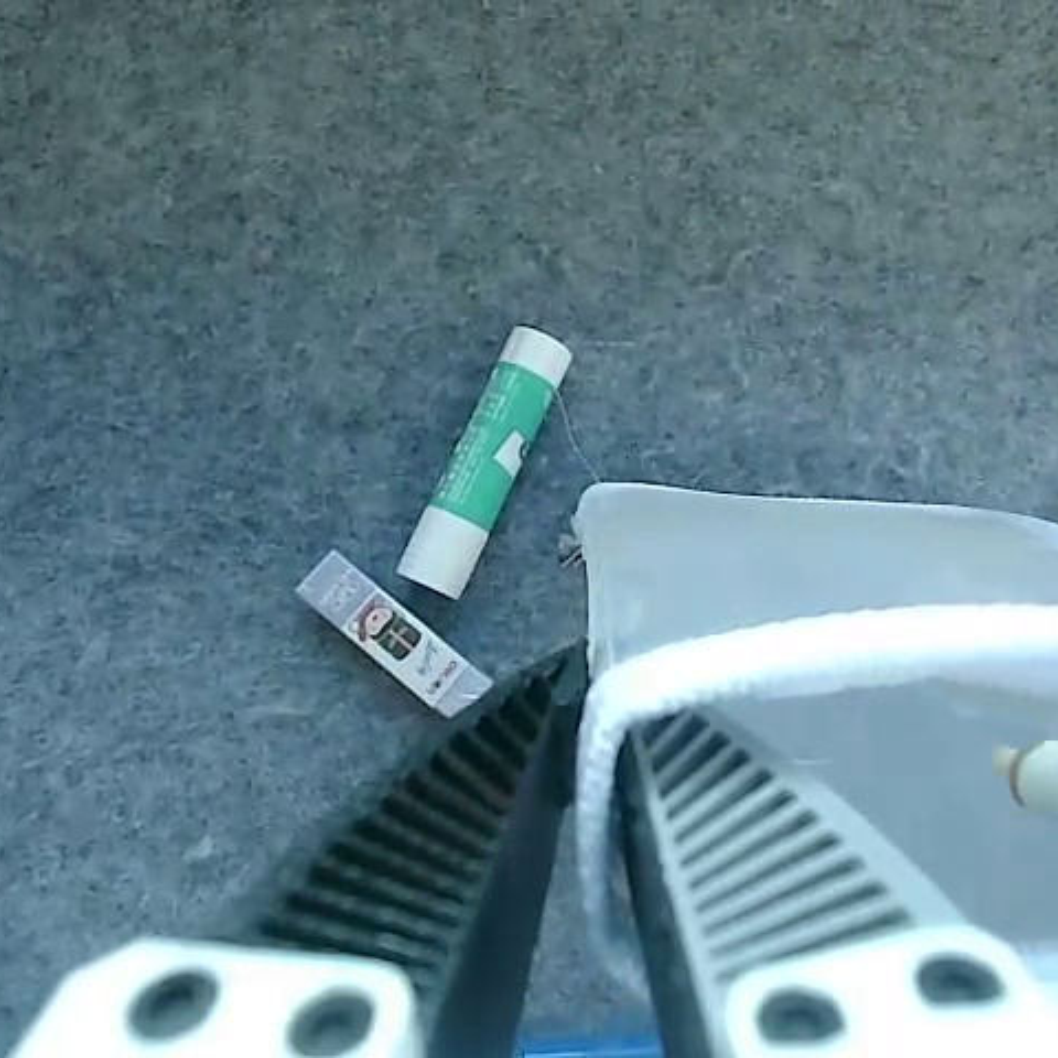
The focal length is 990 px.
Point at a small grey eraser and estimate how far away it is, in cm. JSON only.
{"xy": [391, 631], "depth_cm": 27.3}
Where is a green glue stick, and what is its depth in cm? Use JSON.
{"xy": [486, 461], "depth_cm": 27.5}
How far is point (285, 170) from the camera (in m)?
0.295
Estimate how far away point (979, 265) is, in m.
0.308
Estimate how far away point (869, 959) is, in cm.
7.7
